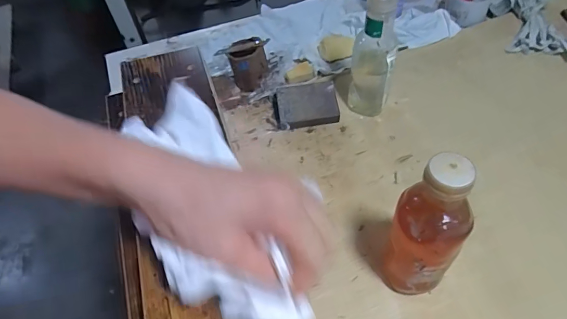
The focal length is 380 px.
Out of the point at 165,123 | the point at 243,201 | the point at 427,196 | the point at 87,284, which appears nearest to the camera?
the point at 243,201

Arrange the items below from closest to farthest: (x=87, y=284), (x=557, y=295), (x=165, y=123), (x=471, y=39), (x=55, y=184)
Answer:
(x=55, y=184)
(x=165, y=123)
(x=557, y=295)
(x=471, y=39)
(x=87, y=284)

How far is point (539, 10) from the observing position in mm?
734

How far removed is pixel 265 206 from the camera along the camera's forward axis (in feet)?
0.695

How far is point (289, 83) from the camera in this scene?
0.697m

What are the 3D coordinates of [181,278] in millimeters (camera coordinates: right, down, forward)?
(-59, 70, 221)

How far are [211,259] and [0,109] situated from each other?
16.7 centimetres

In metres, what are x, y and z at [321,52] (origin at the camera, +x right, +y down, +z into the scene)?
(0.078, -0.216, 0.768)

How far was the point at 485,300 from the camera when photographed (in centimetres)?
43.9

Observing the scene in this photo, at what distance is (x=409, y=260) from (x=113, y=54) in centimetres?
72.3

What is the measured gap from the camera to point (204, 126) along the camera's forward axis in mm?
283

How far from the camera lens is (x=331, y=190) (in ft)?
1.793

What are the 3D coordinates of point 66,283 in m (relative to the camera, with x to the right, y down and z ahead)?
(-0.820, 0.469, 1.445)

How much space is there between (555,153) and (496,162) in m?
0.089

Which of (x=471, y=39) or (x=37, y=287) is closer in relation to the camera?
(x=471, y=39)

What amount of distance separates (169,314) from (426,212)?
0.773 ft

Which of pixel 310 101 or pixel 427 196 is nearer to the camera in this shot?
pixel 427 196

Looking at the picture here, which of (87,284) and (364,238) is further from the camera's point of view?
(87,284)

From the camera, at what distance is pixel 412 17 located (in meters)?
0.770

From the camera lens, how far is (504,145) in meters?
0.566

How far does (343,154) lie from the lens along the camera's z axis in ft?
1.934

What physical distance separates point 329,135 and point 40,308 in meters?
1.381

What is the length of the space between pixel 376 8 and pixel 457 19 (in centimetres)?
37.6
